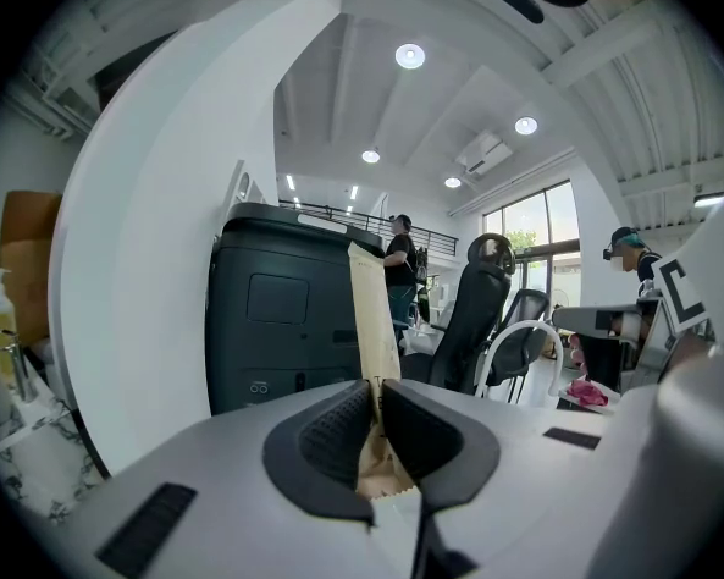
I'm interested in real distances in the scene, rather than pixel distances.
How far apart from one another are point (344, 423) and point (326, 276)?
450 millimetres

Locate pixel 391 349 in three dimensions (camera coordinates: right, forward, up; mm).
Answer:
(18, 113, -39)

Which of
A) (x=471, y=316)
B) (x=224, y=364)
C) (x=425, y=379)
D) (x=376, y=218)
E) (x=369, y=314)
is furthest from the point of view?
(x=376, y=218)

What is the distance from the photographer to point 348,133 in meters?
4.12

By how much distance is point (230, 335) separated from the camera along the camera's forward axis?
1.321ft

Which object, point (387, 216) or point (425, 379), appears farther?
point (387, 216)

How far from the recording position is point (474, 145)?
3352 millimetres

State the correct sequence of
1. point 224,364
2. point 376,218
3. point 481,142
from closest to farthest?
1. point 224,364
2. point 481,142
3. point 376,218

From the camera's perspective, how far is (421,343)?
4.912 feet

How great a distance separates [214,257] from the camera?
0.43 metres

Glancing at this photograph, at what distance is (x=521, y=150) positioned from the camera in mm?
2904

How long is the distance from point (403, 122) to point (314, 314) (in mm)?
5288

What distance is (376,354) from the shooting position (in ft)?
0.35

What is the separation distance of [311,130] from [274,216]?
222.01 inches

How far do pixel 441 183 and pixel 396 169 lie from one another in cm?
157.7

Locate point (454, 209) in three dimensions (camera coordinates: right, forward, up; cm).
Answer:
(316.5, 558.6, 278.0)

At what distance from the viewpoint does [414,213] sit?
5.66m

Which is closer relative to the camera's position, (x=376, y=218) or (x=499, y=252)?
(x=499, y=252)

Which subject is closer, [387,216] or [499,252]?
[499,252]

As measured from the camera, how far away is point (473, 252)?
0.66 meters

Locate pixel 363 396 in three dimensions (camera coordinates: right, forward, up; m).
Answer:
(0.000, 0.095, -0.060)

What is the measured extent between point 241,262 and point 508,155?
18.918 feet

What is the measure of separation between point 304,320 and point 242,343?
0.565 ft
